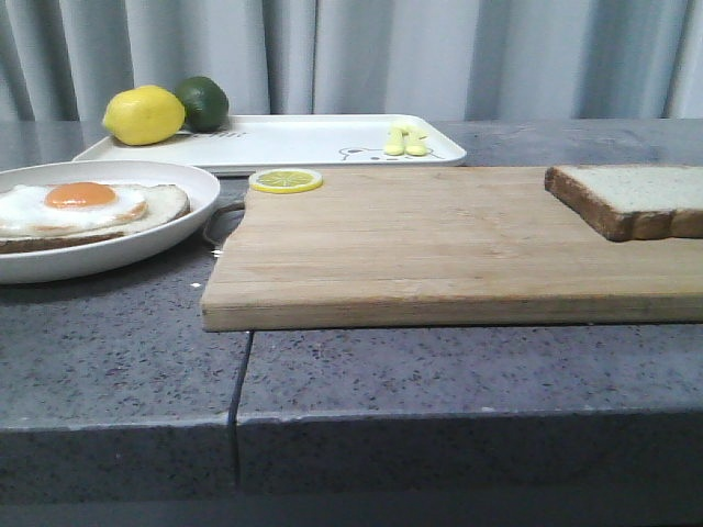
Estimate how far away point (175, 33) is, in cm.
79.8
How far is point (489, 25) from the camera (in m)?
0.795
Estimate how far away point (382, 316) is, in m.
0.258
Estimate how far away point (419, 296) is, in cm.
25.6
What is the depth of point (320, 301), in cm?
25.5
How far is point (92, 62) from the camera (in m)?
0.774
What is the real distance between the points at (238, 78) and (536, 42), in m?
0.447
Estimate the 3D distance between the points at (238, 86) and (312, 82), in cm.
10.4
